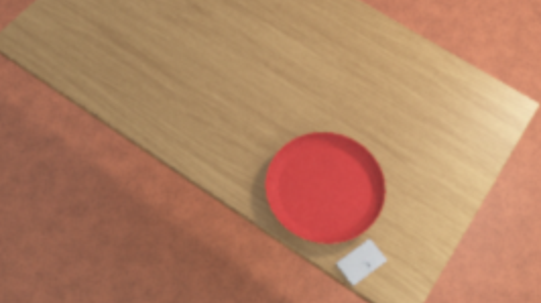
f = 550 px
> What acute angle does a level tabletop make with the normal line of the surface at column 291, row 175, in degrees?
89
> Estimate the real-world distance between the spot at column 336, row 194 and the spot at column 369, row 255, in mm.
154
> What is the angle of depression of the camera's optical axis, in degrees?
64
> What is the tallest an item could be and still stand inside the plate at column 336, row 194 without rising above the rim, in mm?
21
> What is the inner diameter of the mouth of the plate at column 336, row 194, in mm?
260
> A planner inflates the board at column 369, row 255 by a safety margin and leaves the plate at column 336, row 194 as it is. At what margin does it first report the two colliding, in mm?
20
